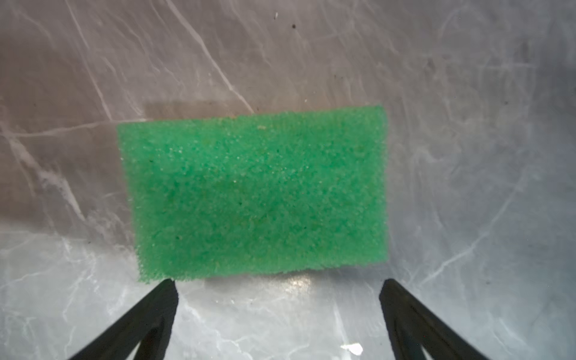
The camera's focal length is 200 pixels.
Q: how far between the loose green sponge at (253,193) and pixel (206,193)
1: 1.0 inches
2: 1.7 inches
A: 1
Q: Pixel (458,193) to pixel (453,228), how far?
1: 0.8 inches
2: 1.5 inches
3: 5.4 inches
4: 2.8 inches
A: 1
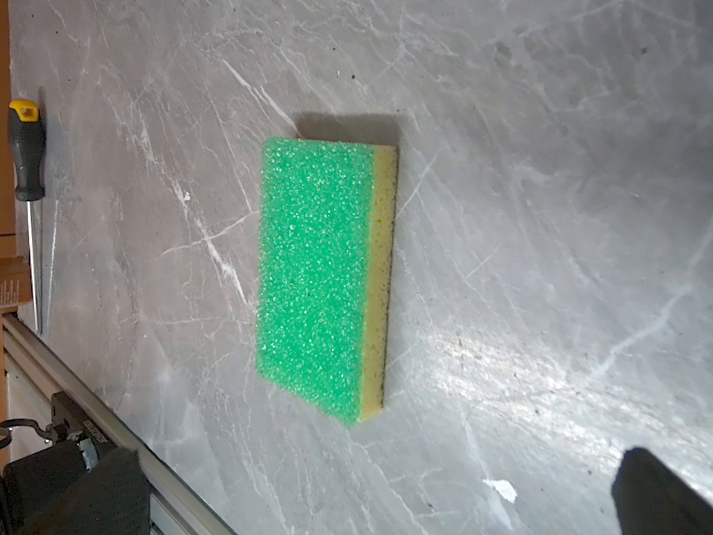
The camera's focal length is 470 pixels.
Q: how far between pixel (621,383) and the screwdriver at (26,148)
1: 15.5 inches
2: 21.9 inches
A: 2
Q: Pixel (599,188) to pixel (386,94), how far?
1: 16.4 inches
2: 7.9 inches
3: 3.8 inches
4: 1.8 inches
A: 3
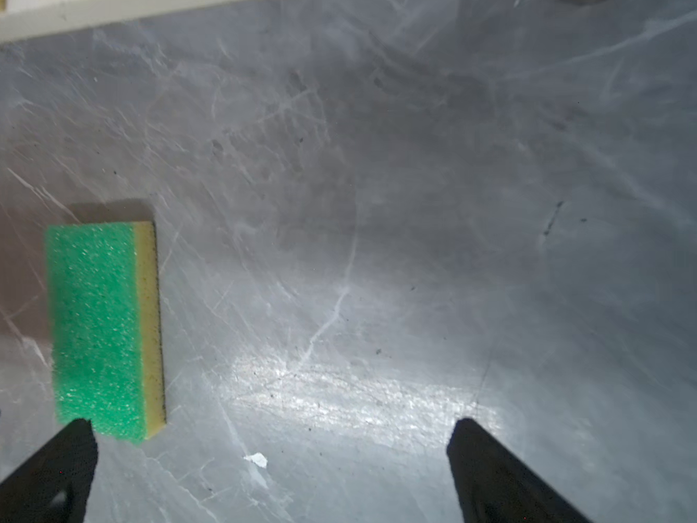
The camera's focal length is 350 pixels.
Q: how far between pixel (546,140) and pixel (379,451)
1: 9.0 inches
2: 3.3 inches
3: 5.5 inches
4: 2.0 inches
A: 3
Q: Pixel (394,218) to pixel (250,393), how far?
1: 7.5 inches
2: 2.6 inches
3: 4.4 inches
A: 3
